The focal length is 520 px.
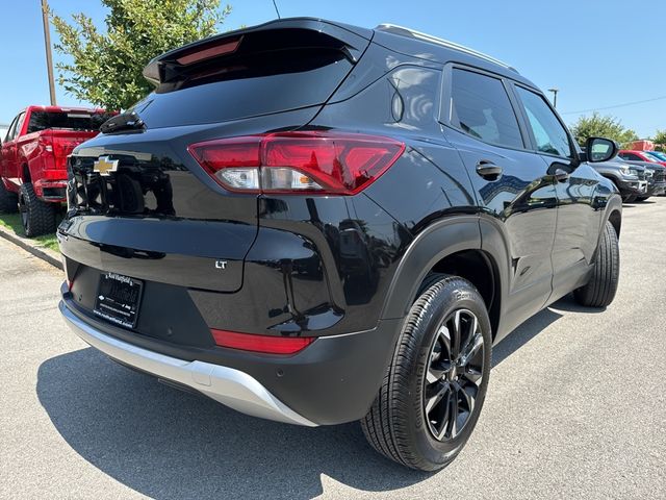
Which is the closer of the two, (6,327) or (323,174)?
(323,174)

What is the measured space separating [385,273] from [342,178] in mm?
359

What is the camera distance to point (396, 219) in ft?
5.99

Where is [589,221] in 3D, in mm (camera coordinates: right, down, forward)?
(1878, -209, 3771)

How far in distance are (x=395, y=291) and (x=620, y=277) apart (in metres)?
4.95

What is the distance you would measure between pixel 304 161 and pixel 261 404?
831mm

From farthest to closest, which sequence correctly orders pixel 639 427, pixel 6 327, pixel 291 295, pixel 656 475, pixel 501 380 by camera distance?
1. pixel 6 327
2. pixel 501 380
3. pixel 639 427
4. pixel 656 475
5. pixel 291 295

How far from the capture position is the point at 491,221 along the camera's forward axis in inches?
93.4

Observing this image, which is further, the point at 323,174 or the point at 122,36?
the point at 122,36

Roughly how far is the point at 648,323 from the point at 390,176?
3423 millimetres

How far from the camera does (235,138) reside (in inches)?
69.8

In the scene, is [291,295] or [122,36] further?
[122,36]

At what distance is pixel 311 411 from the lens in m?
1.80

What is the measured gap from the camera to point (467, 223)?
7.14 feet

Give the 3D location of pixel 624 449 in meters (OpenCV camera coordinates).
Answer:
(1.35, 0.92, 2.38)

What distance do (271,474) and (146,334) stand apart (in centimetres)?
81

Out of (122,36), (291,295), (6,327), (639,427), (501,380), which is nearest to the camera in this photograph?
(291,295)

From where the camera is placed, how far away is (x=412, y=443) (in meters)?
2.02

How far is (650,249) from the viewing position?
7582 mm

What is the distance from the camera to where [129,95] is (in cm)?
704

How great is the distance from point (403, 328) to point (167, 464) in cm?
124

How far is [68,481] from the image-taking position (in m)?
2.15

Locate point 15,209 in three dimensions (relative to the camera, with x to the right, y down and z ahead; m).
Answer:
(-6.47, -0.82, 10.49)
